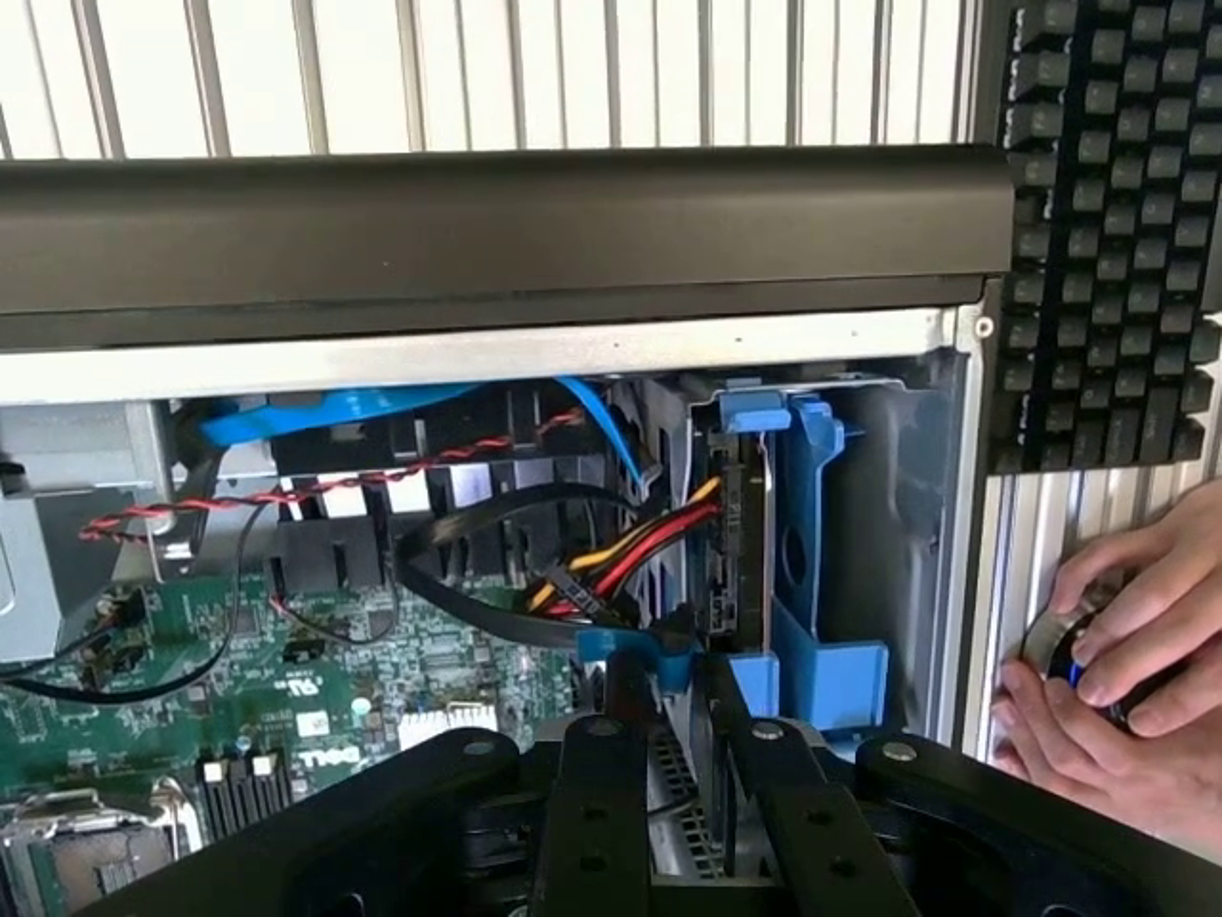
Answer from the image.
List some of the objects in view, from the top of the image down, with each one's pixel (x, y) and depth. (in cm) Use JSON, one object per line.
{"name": "black keyboard", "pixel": [1112, 125], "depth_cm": 31.4}
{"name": "blue plastic drive bracket", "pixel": [753, 411], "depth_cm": 18.7}
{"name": "blue plastic drive bracket", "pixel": [816, 438], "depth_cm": 21.7}
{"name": "blue plastic drive bracket", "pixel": [758, 675], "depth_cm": 21.1}
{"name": "blue plastic drive bracket", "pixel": [827, 686], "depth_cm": 21.7}
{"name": "green motherboard", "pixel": [323, 713], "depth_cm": 34.4}

